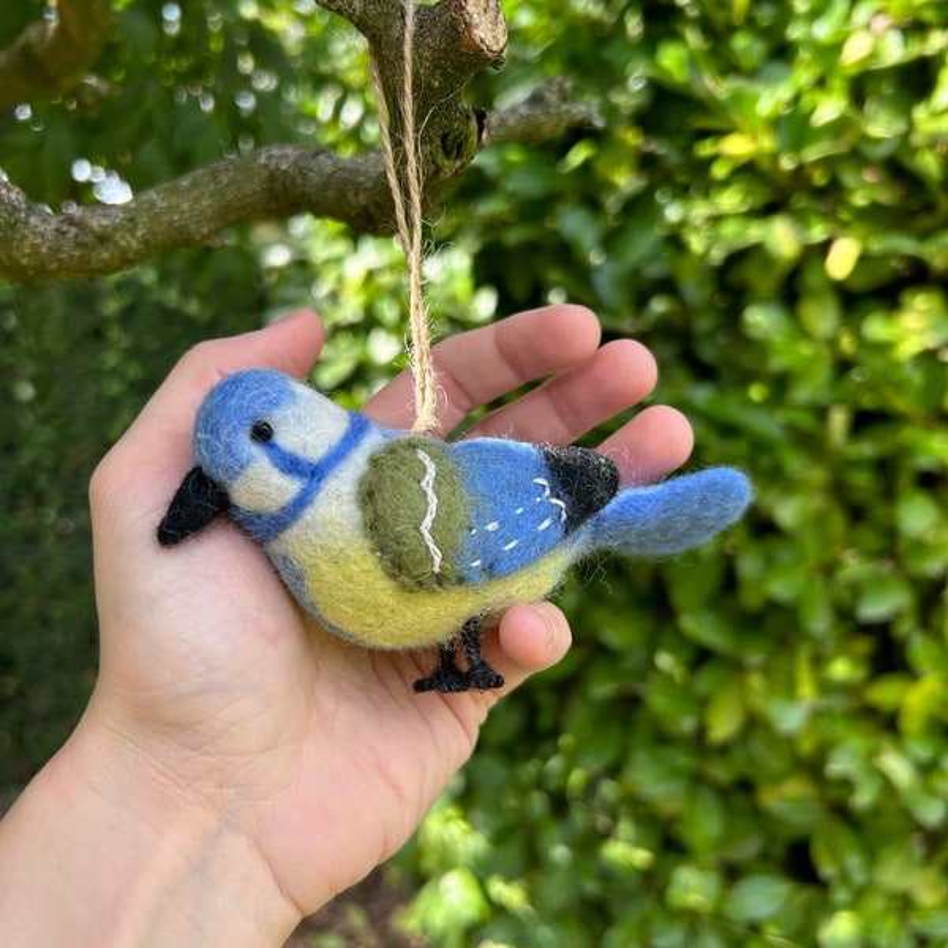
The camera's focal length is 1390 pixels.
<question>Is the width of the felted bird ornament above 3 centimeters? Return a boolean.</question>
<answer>True</answer>
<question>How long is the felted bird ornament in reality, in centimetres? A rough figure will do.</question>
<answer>Around 13 centimeters, longest side.</answer>
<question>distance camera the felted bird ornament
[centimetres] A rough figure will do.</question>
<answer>It's 32 centimeters away.</answer>
